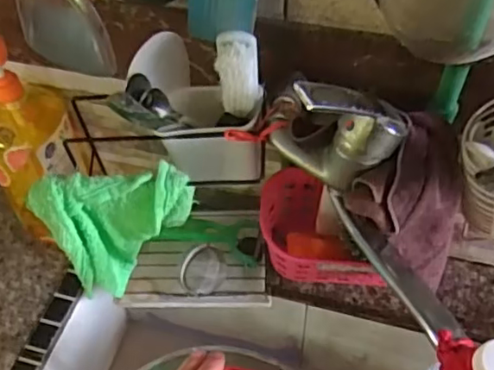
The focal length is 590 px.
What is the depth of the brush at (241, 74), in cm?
52.8
